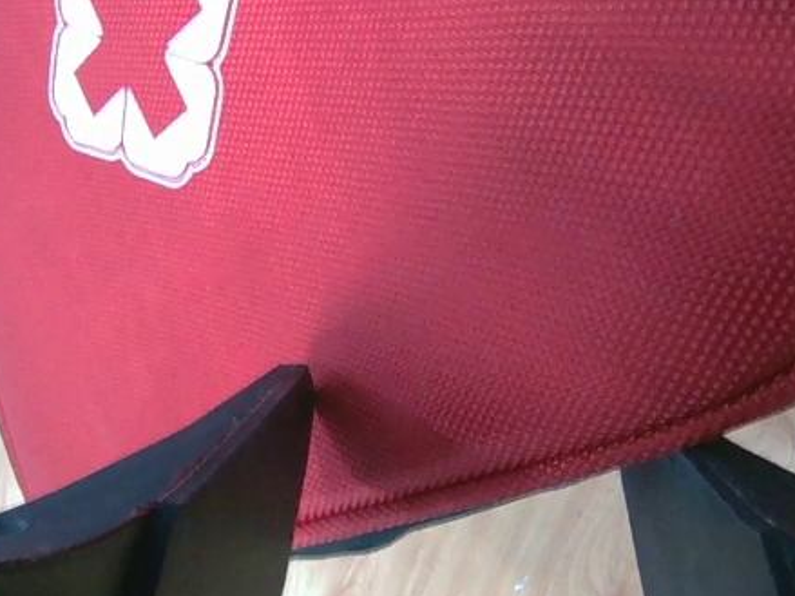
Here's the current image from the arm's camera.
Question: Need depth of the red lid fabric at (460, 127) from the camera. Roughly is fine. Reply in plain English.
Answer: I'd estimate 12 centimetres.

